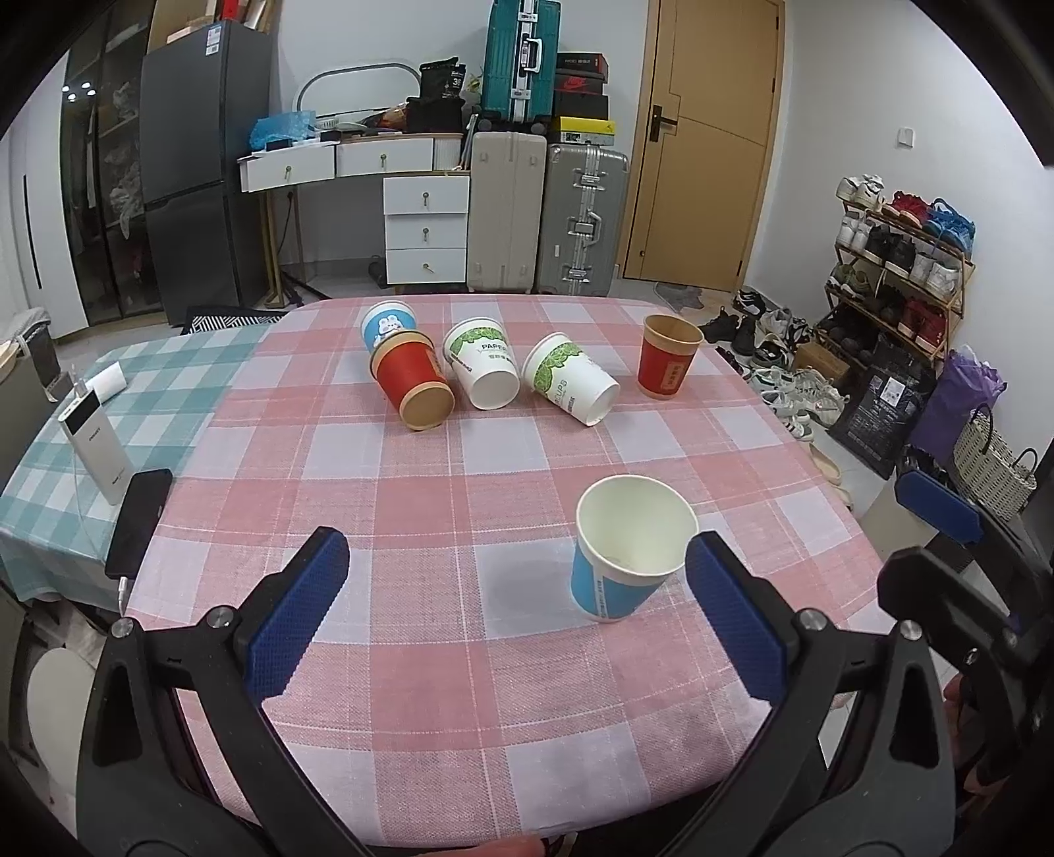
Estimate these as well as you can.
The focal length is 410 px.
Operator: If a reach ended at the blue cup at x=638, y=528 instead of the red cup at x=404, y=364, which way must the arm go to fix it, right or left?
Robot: left
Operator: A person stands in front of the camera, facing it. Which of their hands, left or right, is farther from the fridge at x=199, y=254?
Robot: left
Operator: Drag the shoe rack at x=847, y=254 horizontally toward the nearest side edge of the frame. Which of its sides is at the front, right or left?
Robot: right
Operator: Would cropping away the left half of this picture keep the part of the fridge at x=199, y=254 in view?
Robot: no
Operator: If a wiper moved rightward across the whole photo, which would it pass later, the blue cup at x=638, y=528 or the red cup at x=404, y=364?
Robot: the blue cup
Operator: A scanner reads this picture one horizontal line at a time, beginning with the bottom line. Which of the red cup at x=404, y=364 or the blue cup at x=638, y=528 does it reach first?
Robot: the blue cup
